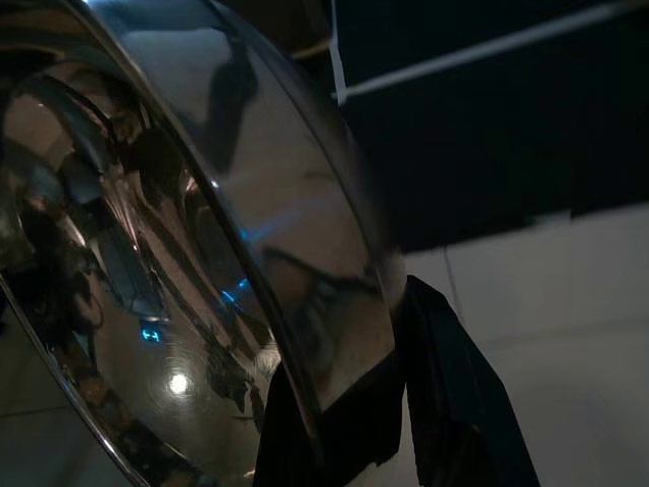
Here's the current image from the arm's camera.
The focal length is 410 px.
In this image, the depth of the spot at pixel column 475, row 237 is roughly 83cm.
The distance from the camera to the spot at pixel column 200, row 443 is 18cm.
The camera sees the spot at pixel column 118, row 306 at a depth of 21cm.
In this image, the depth of the spot at pixel column 105, row 187 is roughly 16cm.
